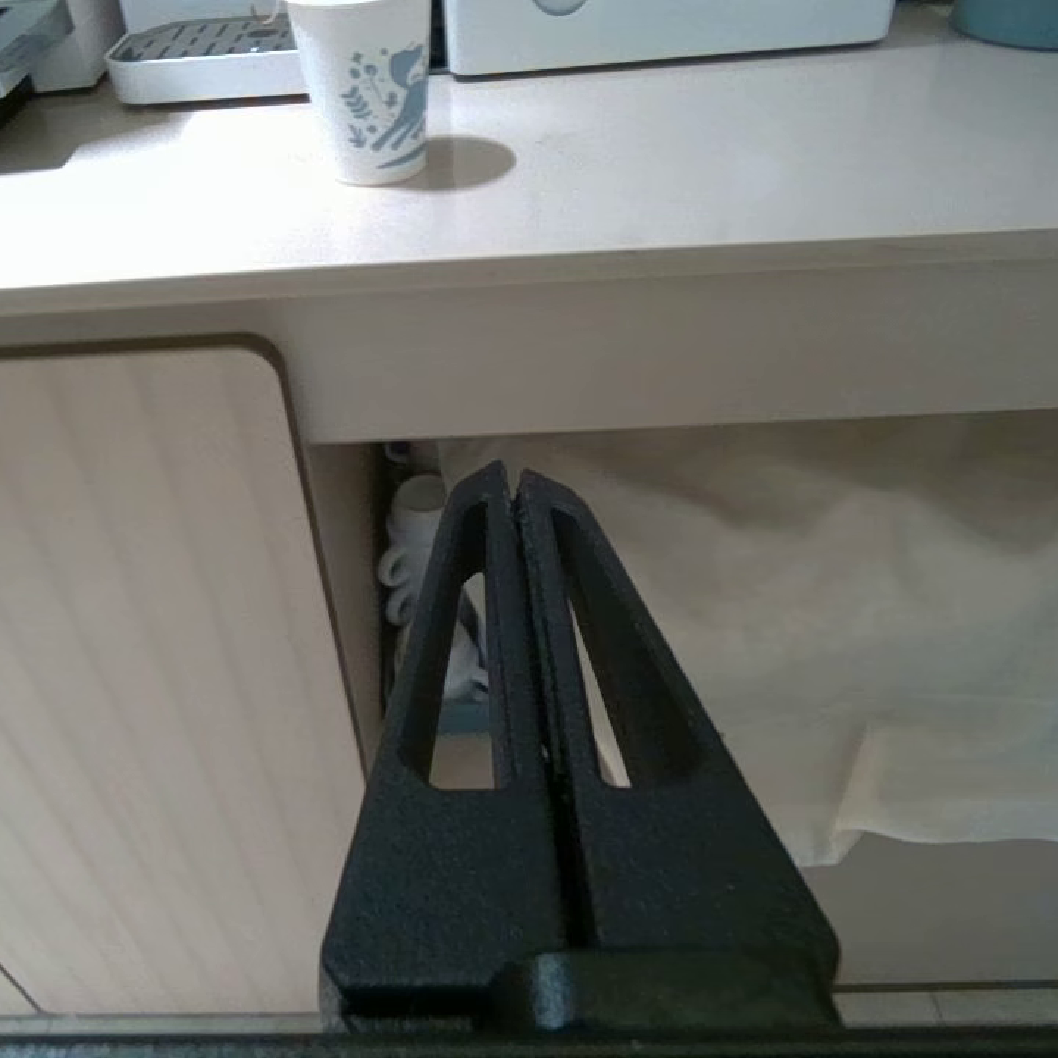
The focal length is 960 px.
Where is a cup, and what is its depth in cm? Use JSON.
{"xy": [387, 134], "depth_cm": 47.7}
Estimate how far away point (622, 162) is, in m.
0.499
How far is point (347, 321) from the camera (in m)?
0.458
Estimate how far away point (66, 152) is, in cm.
56.5
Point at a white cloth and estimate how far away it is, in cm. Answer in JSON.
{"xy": [1013, 614], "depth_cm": 71.2}
